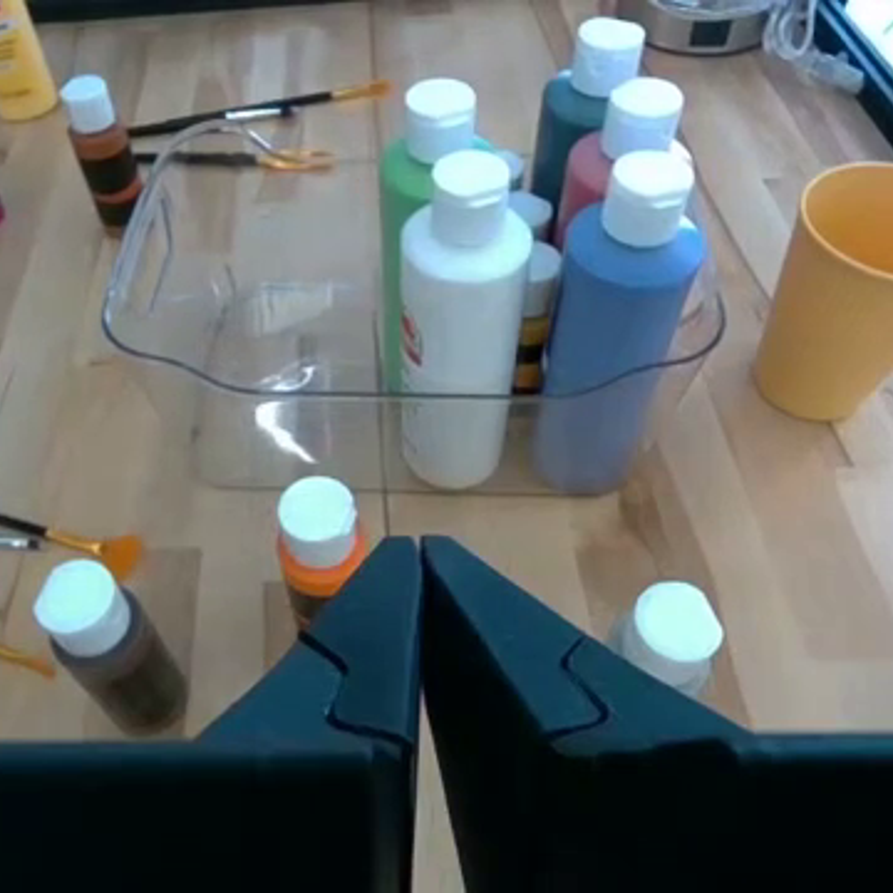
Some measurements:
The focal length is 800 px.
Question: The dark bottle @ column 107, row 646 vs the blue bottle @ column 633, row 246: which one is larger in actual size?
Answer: blue bottle

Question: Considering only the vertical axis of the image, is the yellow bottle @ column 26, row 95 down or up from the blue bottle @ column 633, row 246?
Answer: up

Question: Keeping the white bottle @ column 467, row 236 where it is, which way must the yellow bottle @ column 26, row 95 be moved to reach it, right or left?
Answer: right

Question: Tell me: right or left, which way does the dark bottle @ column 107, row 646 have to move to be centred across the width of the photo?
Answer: right

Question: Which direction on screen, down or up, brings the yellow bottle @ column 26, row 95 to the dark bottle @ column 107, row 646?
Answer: down

